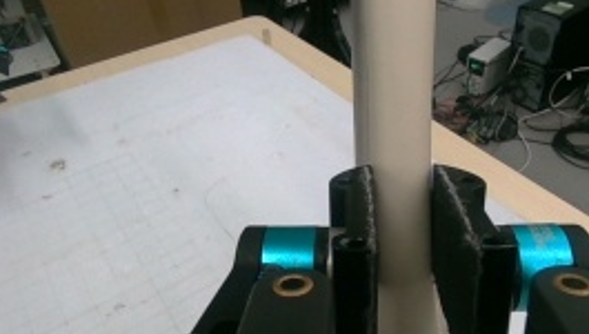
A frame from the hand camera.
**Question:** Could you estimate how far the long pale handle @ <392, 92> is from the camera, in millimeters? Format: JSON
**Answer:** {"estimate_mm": 96}

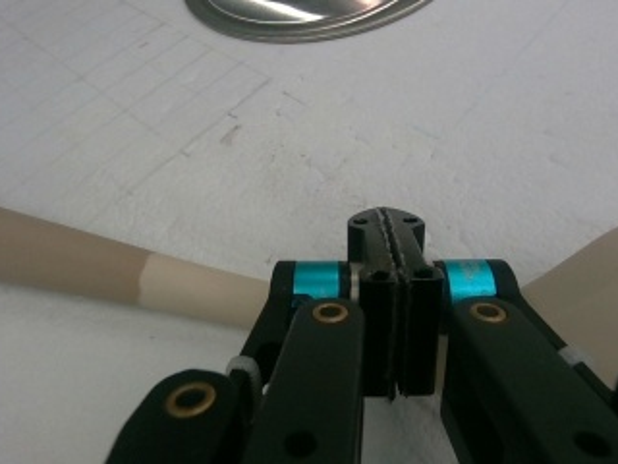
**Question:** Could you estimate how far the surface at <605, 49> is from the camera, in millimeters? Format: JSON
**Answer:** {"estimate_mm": 151}

